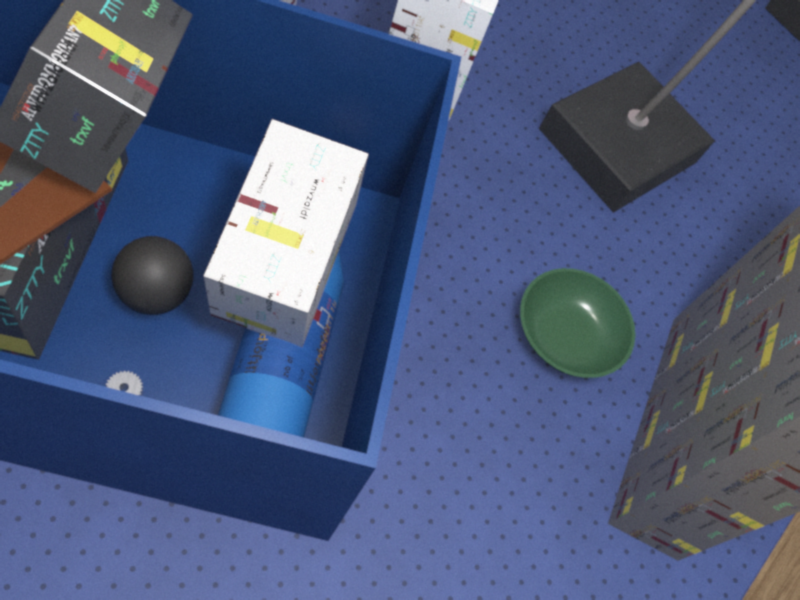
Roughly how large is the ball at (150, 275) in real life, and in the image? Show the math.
Physical size ≈ 5.5 cm
Edges: (111, 275), (193, 275)
Size in the image = 193 - 111 = 82 px
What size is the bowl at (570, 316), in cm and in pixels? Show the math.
Physical size ≈ 9.7 cm
Edges: (534, 280), (620, 366)
Size in the image = √((620 - 534)² + (366 - 280)²) = 122 px
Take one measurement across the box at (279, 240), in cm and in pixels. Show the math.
Physical size ≈ 13.3 cm
Edges: (247, 327), (318, 137)
Size in the image = √((318 - 247)² + (327 - 137)²) = 203 px
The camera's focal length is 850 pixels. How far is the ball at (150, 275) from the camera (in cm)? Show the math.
Depth = focal length × physical size / size in the image = 850 × 5.5 / 82 = 57.0 cm
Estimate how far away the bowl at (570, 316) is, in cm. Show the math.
Depth = focal length × physical size / size in the image = 850 × 9.7 / 122 = 67.6 cm
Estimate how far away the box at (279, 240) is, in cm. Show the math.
Depth = focal length × physical size / size in the image = 850 × 13.3 / 203 = 55.7 cm
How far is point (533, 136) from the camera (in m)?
0.797
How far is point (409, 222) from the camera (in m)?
0.564
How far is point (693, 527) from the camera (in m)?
0.578
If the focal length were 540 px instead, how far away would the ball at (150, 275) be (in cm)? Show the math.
Depth = focal length × physical size / size in the image = 540 × 5.5 / 82 = 36.2 cm
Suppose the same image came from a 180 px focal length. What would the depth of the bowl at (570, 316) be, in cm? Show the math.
Depth = focal length × physical size / size in the image = 180 × 9.7 / 122 = 14.3 cm
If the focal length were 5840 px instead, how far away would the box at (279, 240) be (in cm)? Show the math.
Depth = focal length × physical size / size in the image = 5840 × 13.3 / 203 = 382.6 cm
